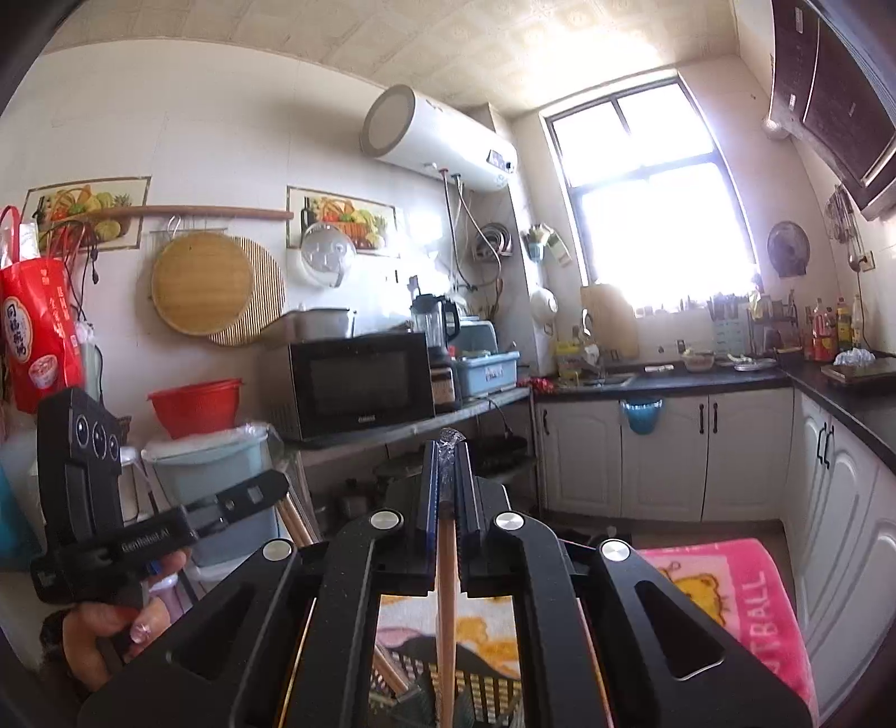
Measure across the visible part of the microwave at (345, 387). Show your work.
Actual size ~ 24.7 cm
Edge pixels: (340, 339), (351, 431)
Size in pixels = sqrt((351 - 340)**2 + (431 - 339)**2) = 93 px
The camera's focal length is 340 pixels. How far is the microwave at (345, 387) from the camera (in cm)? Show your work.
Depth = focal length * actual size / size in pixels = 340 * 24.7 / 93 = 90.3 cm
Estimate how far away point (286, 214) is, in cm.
115.1
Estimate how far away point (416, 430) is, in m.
1.063
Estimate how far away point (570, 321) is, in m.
1.997
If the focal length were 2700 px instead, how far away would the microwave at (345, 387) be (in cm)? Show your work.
Depth = focal length * actual size / size in pixels = 2700 * 24.7 / 93 = 717.1 cm
